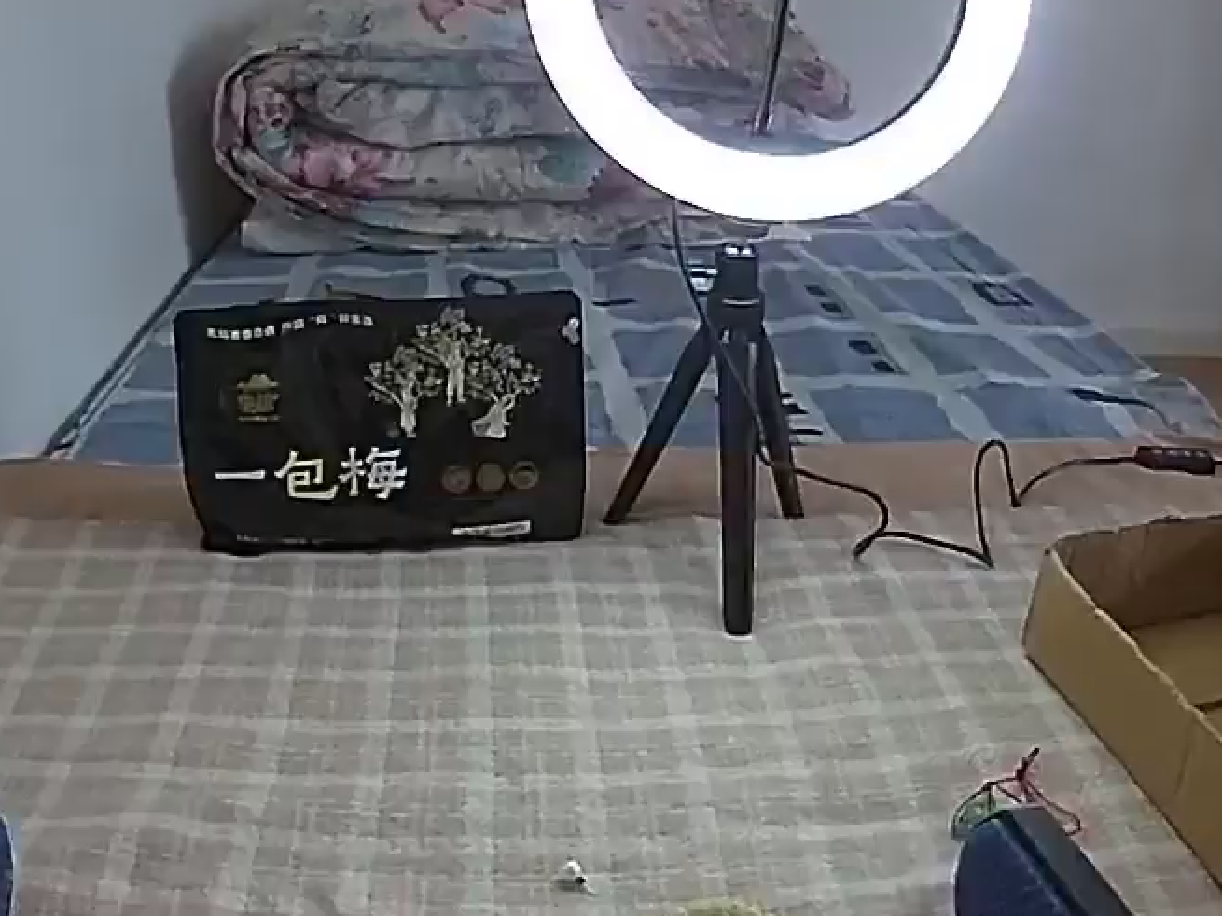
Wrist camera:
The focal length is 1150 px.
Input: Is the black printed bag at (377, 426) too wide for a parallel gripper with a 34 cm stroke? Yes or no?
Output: No
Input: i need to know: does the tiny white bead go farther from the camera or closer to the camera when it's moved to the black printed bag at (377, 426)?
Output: farther
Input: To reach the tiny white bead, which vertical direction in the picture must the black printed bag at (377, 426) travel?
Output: down
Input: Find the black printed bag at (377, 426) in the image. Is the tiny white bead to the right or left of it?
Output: right
